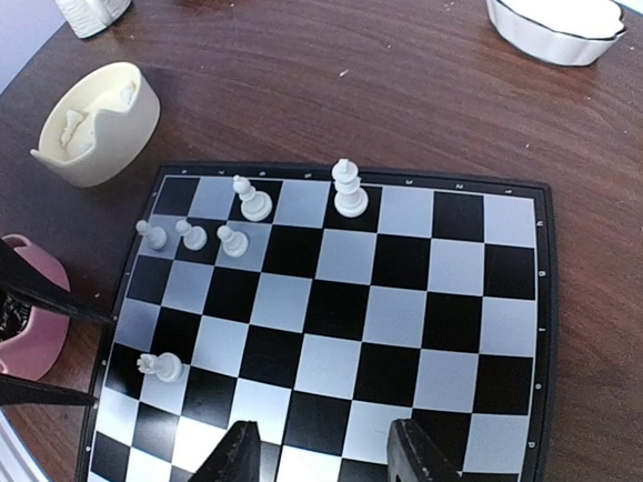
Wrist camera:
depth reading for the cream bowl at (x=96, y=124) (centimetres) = 25.3
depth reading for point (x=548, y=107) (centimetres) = 25.0
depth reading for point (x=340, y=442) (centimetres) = 17.6
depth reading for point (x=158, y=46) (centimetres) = 37.2
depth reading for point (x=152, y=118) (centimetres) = 30.7
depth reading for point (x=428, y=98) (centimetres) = 27.0
